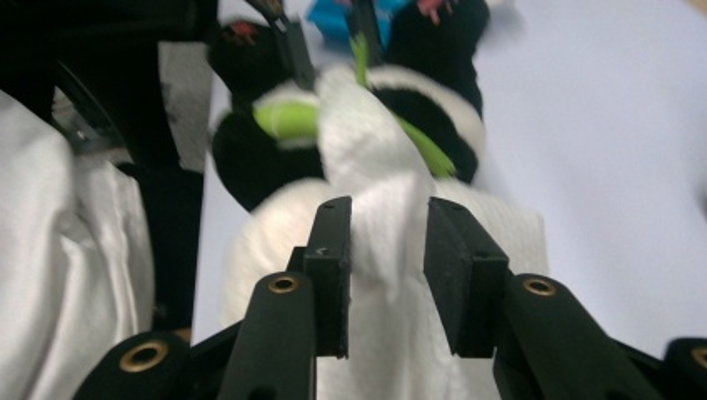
Which of point (x=481, y=25) and point (x=207, y=79) is the camera farther from? Point (x=207, y=79) is further away.
What's the z-distance of point (x=52, y=197) from the camera? It's roughly 28.7 cm from the lens.
Please report the distance between the lens and point (x=189, y=289). Close to 33.9 cm.
What depth does the camera see point (x=446, y=302) at? About 8.3 cm.
Which has more distance from the camera: point (x=20, y=19) or point (x=486, y=284)? Point (x=20, y=19) is farther.
How far do you reckon point (x=481, y=25) is from point (x=486, y=284)? Estimated: 15.3 cm.
need distance point (x=446, y=302) to point (x=189, y=289) Around 31.6 cm, point to point.
